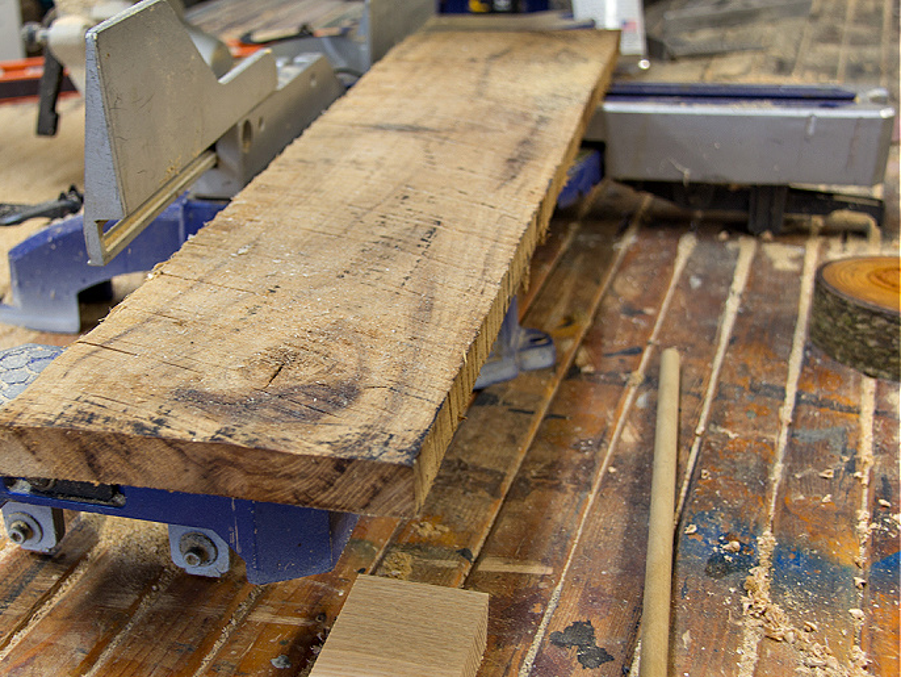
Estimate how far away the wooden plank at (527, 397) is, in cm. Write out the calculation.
Edge pixels: (639, 198), (412, 581)
True span: about 28.0 cm
Apparent span = sqrt((639 - 412)^2 + (581 - 198)^2) = 445 px
Focal length: about 1740 px
Distance = focal length * true span / apparent span = 1740 * 28.0 / 445 = 109.5 cm
